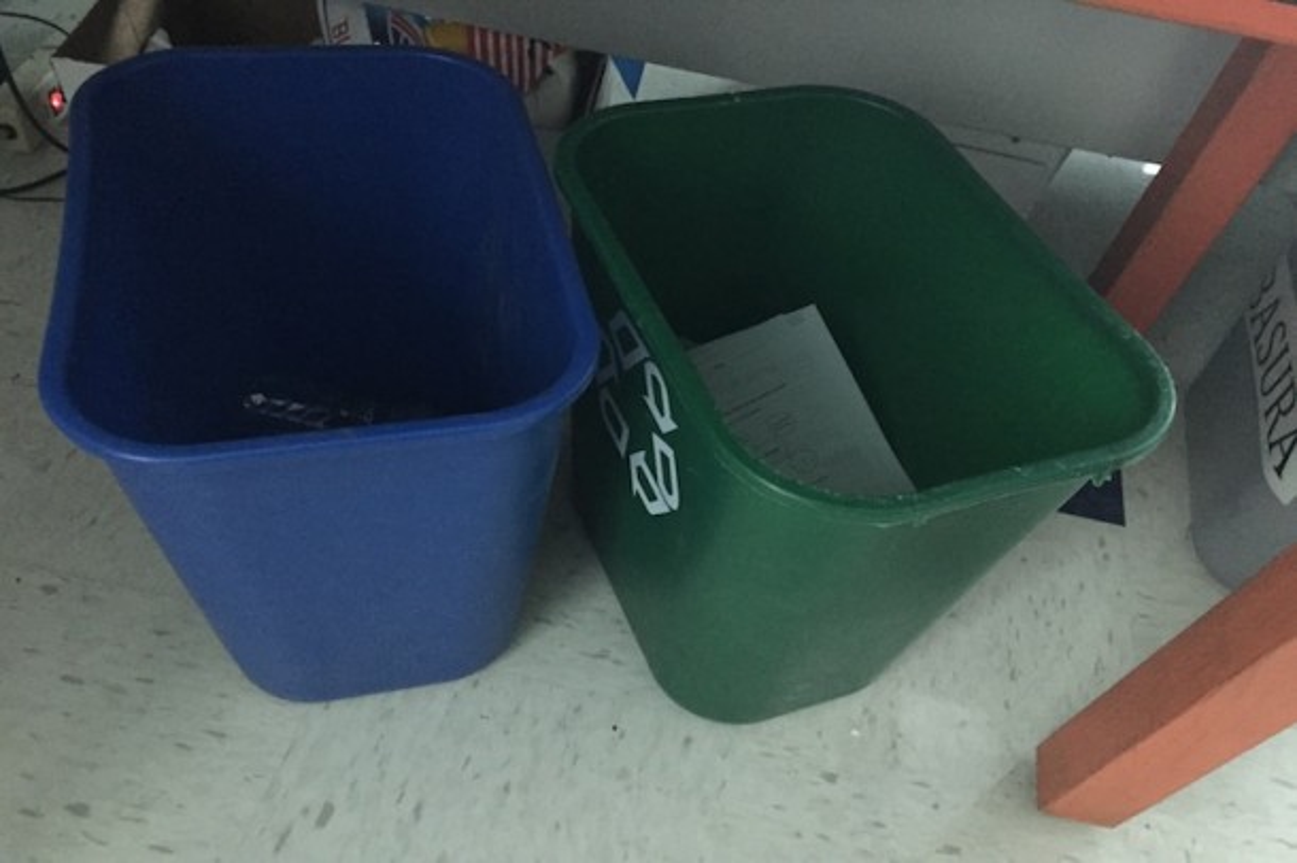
Give me the depth of the white paper near (800, 407).
A. 1.099m
B. 1.766m
Answer: A. 1.099m
